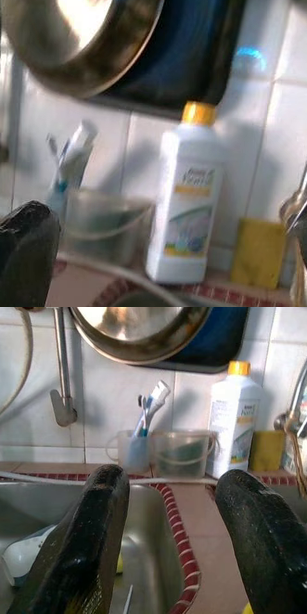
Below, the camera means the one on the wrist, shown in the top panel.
how wide the white detergent bottle located at (184, 202) is? 7.4 cm
How long is the white detergent bottle located at (184, 202)? 22.1 cm
How far away from the viewer does the white detergent bottle located at (184, 202) sit? 44.6 cm
